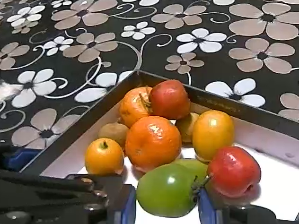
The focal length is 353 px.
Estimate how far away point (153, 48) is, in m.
0.408
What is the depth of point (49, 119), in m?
0.337
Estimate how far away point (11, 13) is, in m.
0.571
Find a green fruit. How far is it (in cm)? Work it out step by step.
Pixel: (166, 192)
Endpoints: (165, 216), (166, 164)
Span in the image = sqrt((166 - 165)**2 + (216 - 164)**2) = 52 px
Real span ~ 2.2 cm
Depth = focal length * real span / span in the image = 353 * 2.2 / 52 = 14.9 cm
